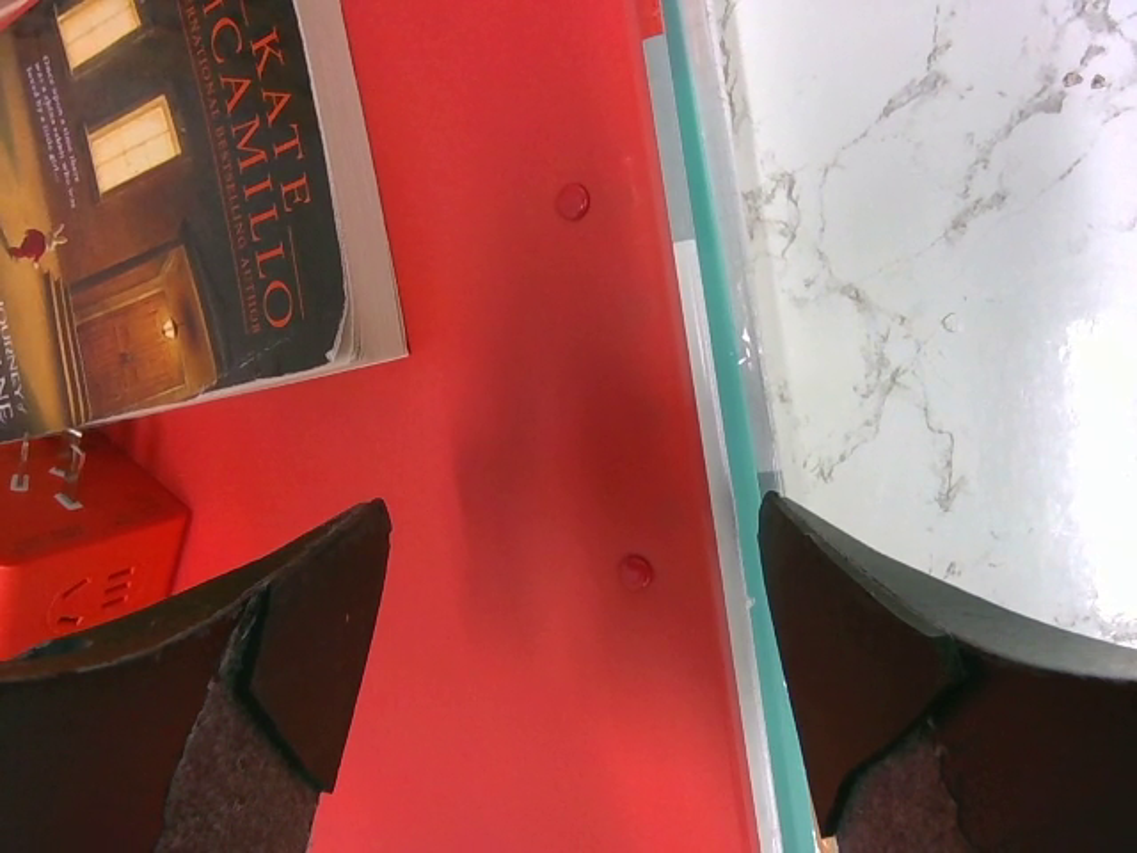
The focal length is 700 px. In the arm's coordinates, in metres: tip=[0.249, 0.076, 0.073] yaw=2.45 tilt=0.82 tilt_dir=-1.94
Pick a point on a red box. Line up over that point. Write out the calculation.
Red box: at (89, 551)
Spot straight below the gripper: (596, 498)
Error right in the picture ≈ -0.164 m
Error up in the picture ≈ -0.027 m
Picture right, in the arm's axes = (cos(yaw), sin(yaw)) = (cos(2.45), sin(2.45)) = (-0.770, 0.638)
Picture up, in the arm's axes = (-sin(yaw), cos(yaw)) = (-0.638, -0.770)
Move = error right × picture right + error up × picture up = -0.164 × (-0.770, 0.638) + (-0.027) × (-0.638, -0.770) = (0.144, -0.084) m
Goal = tip + move = (0.249, 0.076) + (0.144, -0.084) = (0.393, -0.008) m
Length of the move = √(0.144² + (-0.084)²) = 0.167 m
Lined up already (within 0.02 m)? 0.167 ≥ 0.02, so no
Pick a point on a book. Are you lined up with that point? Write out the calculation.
Book: at (196, 253)
Spot straight below the gripper: (596, 498)
Error right in the picture ≈ -0.117 m
Error up in the picture ≈ 0.063 m
Picture right, in the arm's axes = (cos(yaw), sin(yaw)) = (cos(2.45), sin(2.45)) = (-0.770, 0.638)
Picture up, in the arm's axes = (-sin(yaw), cos(yaw)) = (-0.638, -0.770)
Move = error right × picture right + error up × picture up = -0.117 × (-0.770, 0.638) + 0.063 × (-0.638, -0.770) = (0.050, -0.123) m
Goal = tip + move = (0.249, 0.076) + (0.050, -0.123) = (0.299, -0.047) m
Length of the move = √(0.050² + (-0.123)²) = 0.133 m
Lined up (within 0.02 m)? 0.133 ≥ 0.02, so no
